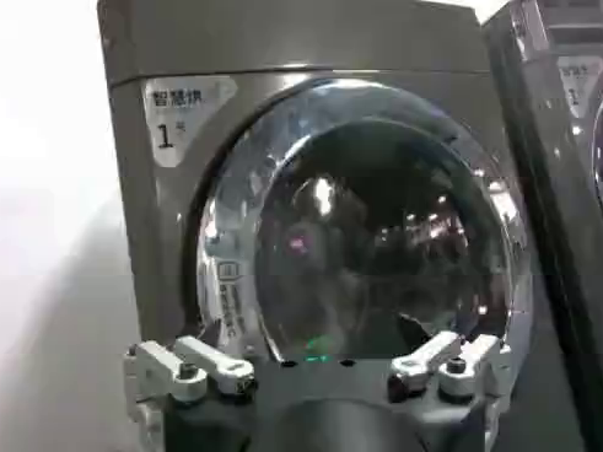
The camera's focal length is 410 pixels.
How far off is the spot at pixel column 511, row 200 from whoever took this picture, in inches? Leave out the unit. 25.5
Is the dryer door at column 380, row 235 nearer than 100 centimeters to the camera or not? Yes.
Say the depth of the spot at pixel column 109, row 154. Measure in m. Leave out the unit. 1.344
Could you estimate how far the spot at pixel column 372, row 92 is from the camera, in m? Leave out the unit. 0.611
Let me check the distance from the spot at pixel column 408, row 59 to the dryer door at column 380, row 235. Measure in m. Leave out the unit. 0.297
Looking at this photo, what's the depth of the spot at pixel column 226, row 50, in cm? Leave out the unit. 56.4
